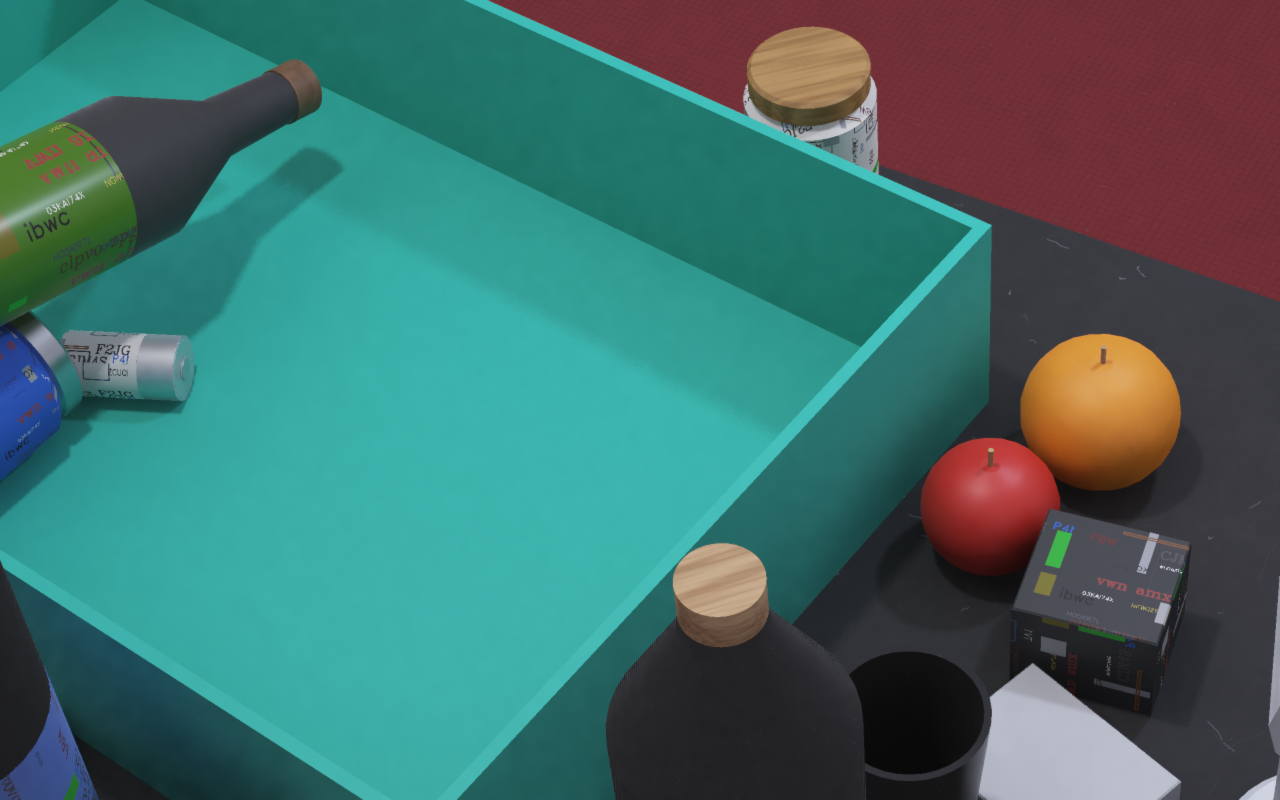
What's the depth to the battery @ <132, 364> (meters)? A rough figure will do. Just the number. Answer: 1.3
How far off is pixel <1064, 797> from whoever took this picture (meters)? A rough figure will do. Just the number. Answer: 1.1
Need depth of the box @ <1100, 609> from the camera. I need it in meters. A rough figure will do. Just the number. Answer: 1.2
In this picture, how far from the camera is the bottle @ <125, 178> (meters)? A rough figure will do. Just the number. Answer: 1.3
How far is pixel <153, 594> from where the picture was taken (meters)? A rough figure will do. Just the number. Answer: 1.3
Now find how far the bottle @ <125, 178> is from pixel <514, 222>. I need it in meters. A rough figure will do. Just the number. Answer: 0.2
